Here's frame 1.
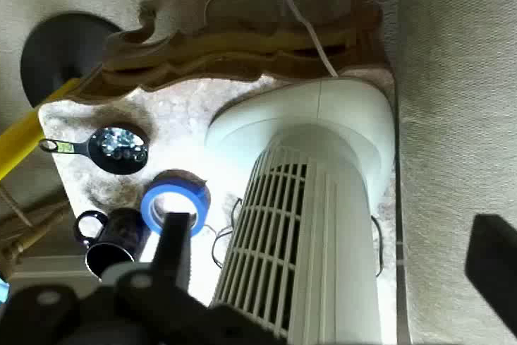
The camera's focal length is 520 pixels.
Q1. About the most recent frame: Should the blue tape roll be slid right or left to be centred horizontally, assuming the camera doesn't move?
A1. right

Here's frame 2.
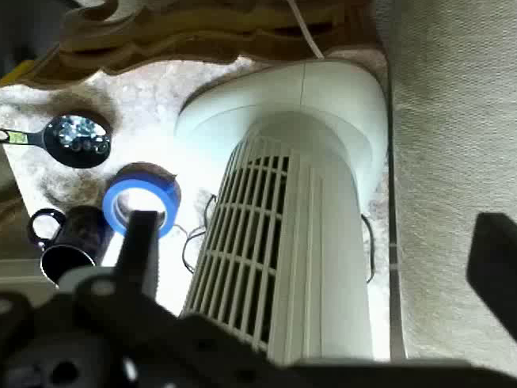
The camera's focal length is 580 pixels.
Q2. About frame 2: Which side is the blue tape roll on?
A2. left

